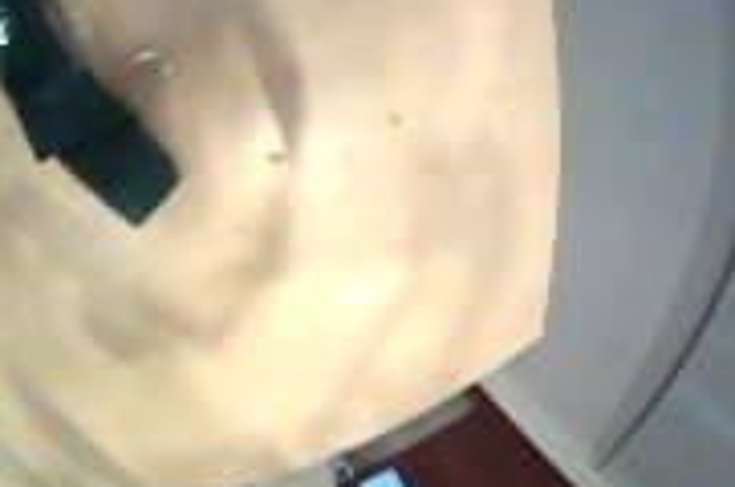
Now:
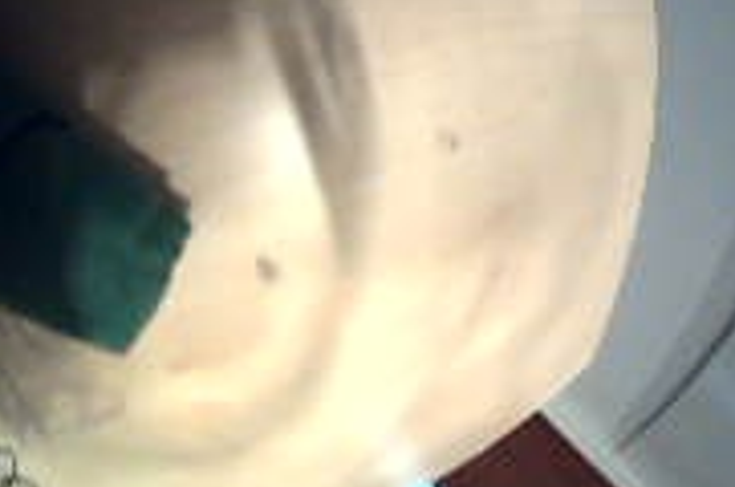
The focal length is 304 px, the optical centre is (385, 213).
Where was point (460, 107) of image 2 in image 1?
[399, 107]
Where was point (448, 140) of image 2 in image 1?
[392, 117]
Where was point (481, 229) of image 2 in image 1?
[414, 176]
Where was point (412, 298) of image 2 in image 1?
[373, 211]
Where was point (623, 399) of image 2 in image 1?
[598, 416]
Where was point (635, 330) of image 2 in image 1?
[606, 346]
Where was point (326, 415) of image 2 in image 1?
[316, 294]
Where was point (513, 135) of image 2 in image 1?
[431, 125]
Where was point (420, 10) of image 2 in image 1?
[380, 61]
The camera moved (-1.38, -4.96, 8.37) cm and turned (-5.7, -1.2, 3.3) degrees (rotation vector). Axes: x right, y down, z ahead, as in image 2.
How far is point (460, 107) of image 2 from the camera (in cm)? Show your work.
Match in image 1: (399, 107)
Lens distortion: small
With the camera's turn undone = (399, 107) rotated by (5.7, 1.2, -3.3) degrees = (399, 71)
Parallax in x = 399 - 460 = -61 px
Pixels from centre = 399 - 385 = 14 px
Depth = (focal length · move right - pixels from centre · move ahead) / parallax = (304 · (-1.38) - 14 · 8.37) / (-61) = (-419.52 - 117.18) / (-61) = -536.7 / (-61) = 8.8 cm
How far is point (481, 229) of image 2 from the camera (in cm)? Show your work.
Match in image 1: (414, 176)
Lens distortion: small
With the camera's turn undone = (414, 176) rotated by (5.7, 1.2, -3.3) degrees = (418, 143)
Parallax in y = 143 - 229 = -86 px
Pixels from centre = 143 - 213 = -70 px
Depth = (focal length · move down - pixels from centre · move ahead) / parallax = (304 · (-4.96) - (-70) · 8.37) / (-86) = (-1507.84 - (-585.9)) / (-86) = -921.94 / (-86) = 10.7 cm
